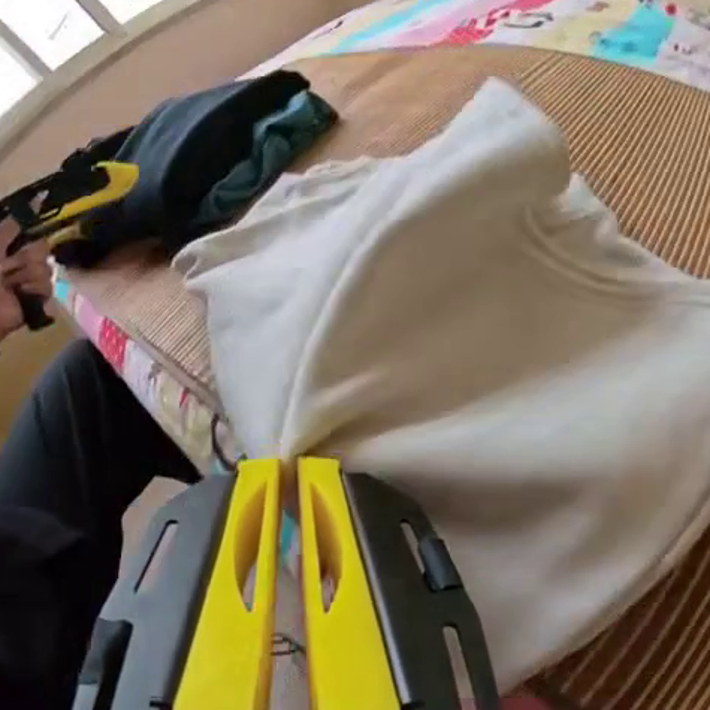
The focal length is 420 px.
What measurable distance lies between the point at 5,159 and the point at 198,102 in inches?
40.84

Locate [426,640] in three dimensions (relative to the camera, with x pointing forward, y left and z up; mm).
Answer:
(63, -15, -49)

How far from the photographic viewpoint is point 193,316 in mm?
384

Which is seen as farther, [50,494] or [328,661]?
[50,494]

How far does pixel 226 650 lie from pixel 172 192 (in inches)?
21.18

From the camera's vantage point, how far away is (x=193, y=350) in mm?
354

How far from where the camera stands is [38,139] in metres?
1.096

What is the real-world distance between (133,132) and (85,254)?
219 millimetres

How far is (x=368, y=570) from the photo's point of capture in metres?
0.078

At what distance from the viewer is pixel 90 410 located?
1.506 ft

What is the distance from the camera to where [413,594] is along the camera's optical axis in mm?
73

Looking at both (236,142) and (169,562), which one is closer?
(169,562)

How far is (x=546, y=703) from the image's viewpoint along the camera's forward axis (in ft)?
0.507

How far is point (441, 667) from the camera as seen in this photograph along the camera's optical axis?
0.058m

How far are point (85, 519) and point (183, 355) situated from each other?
24.5 cm

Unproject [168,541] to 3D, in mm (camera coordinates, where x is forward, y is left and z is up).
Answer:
(79, 41, -40)

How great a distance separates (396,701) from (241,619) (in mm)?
31

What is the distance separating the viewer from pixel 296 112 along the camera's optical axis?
563mm

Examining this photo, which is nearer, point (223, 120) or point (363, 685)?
point (363, 685)

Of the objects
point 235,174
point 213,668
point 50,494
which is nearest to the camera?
point 213,668

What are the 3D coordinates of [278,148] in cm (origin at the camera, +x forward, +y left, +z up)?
(55.2, 9.2, 28.5)

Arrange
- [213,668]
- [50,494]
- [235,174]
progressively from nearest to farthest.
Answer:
[213,668]
[50,494]
[235,174]
